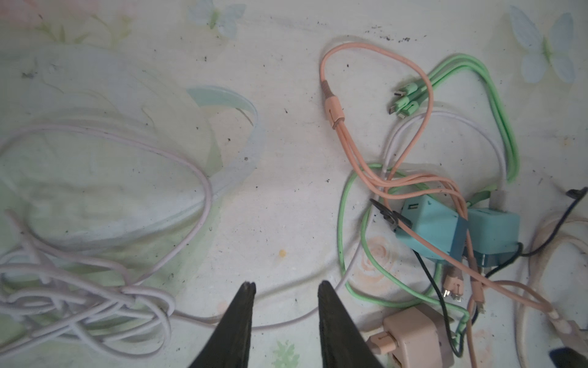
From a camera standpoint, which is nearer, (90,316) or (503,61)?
(90,316)

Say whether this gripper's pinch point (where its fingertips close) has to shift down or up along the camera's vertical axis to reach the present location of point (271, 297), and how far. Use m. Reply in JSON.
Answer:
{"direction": "down", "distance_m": 0.041}

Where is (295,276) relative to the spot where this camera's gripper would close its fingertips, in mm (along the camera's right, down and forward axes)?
(8, 28, 80)

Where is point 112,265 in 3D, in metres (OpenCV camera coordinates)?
(-0.124, 0.059, 0.148)

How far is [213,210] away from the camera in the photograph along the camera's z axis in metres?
0.162

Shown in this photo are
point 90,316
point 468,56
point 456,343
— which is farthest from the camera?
point 468,56

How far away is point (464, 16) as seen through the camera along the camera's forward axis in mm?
218

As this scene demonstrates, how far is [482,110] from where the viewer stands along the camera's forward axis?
220mm

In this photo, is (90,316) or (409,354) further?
(409,354)

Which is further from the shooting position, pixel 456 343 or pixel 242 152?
pixel 456 343

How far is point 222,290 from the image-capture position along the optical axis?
0.532ft

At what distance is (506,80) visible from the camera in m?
0.228

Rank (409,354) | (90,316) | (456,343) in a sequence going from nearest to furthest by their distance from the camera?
(90,316) < (409,354) < (456,343)

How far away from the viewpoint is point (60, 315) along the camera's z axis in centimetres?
14.0

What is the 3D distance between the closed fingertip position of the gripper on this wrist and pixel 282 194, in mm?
88

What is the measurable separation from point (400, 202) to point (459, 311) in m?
0.104

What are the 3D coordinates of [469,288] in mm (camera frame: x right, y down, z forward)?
(187, 107, 211)

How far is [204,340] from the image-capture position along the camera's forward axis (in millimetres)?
159

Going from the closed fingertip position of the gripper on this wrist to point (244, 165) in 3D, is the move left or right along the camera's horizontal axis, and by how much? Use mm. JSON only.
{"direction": "left", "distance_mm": 33}

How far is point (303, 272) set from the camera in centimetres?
17.5

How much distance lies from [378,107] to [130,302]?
0.238 m

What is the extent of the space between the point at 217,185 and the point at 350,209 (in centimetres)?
11.6

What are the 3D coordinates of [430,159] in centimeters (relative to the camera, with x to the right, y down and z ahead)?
(14.3, -1.6, 20.4)

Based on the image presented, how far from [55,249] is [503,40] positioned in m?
0.449

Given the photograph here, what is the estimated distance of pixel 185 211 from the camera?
158mm

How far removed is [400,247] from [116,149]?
0.248 meters

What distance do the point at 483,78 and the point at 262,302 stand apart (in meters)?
0.300
